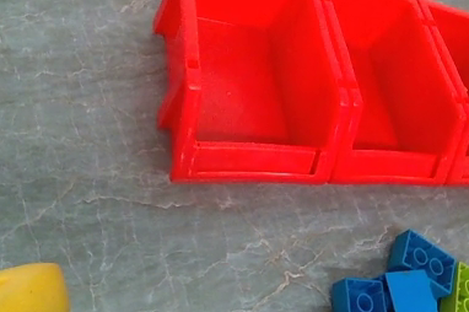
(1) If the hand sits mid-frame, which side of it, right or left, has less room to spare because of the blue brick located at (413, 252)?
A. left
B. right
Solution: B
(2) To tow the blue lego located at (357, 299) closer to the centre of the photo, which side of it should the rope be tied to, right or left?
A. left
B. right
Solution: A
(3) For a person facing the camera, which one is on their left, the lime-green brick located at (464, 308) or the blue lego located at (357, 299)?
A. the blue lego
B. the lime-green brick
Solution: B
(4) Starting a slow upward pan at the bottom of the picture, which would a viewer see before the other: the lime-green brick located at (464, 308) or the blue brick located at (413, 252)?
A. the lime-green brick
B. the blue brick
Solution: A
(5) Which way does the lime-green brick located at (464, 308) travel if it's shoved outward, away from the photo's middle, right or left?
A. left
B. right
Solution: B
